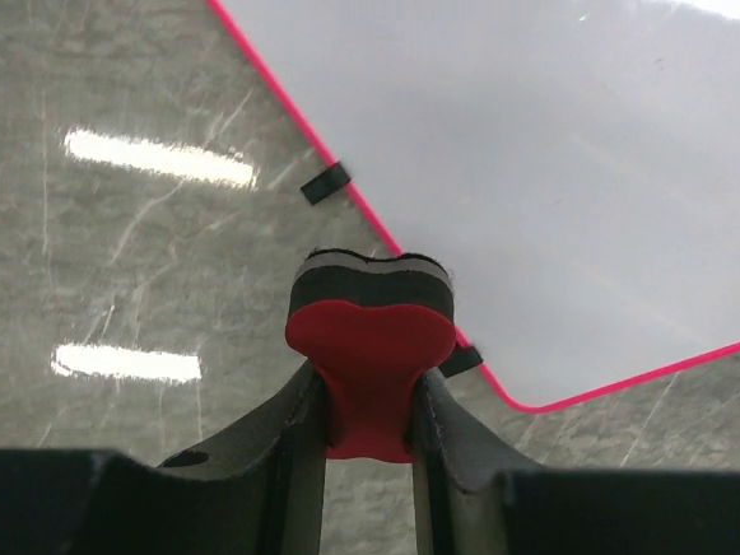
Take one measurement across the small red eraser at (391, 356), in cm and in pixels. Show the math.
Real size ≈ 3.7 cm
Endpoints: (295, 351), (444, 360)
Size in the image = √((444 - 295)² + (360 - 351)²) = 149 px
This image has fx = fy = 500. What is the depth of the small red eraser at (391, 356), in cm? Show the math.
Depth = focal length · real size / size in the image = 500 · 3.7 / 149 = 12.4 cm
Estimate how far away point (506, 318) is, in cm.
32.0
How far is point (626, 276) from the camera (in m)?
0.29
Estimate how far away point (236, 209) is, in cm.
30.7
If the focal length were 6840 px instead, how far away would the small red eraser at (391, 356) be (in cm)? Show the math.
Depth = focal length · real size / size in the image = 6840 · 3.7 / 149 = 169.9 cm
